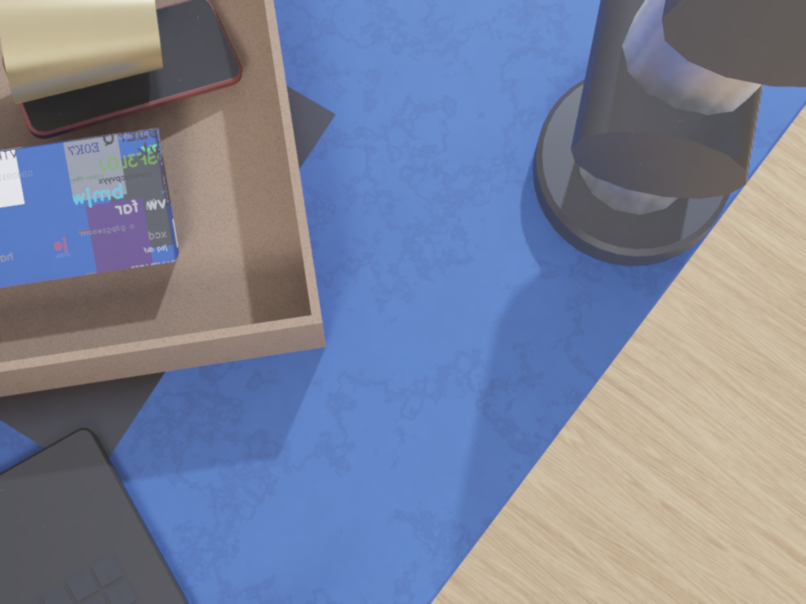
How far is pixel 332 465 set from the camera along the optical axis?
1.101m

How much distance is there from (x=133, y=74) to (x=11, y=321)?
19.5 cm

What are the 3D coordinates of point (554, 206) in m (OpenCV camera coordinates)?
(0.106, -0.067, 1.113)

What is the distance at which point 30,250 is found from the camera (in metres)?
1.087

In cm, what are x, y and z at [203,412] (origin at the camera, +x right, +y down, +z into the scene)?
(-13.9, 7.7, 110.9)

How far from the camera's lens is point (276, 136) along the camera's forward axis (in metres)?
1.154

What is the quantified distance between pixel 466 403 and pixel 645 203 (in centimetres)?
18.6

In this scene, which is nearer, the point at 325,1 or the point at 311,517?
the point at 311,517

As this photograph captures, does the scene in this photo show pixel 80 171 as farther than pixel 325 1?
No

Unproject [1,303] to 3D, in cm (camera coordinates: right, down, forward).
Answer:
(-28.2, 0.1, 112.2)

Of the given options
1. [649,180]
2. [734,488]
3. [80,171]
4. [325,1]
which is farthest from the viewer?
[734,488]

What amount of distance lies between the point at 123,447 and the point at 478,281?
275mm

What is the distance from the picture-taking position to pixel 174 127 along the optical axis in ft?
3.788

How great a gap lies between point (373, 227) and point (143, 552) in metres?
0.279

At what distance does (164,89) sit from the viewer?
1.132 metres

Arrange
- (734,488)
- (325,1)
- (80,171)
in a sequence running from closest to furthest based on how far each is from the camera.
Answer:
(80,171)
(325,1)
(734,488)

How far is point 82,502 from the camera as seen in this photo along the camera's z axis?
1.080m

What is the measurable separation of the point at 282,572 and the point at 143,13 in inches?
15.26

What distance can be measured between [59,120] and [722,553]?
1.000 metres

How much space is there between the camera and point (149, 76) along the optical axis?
1134 millimetres

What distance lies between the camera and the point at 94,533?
107.5 cm

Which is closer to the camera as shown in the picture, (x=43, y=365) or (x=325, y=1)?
(x=43, y=365)

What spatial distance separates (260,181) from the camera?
45.11 inches
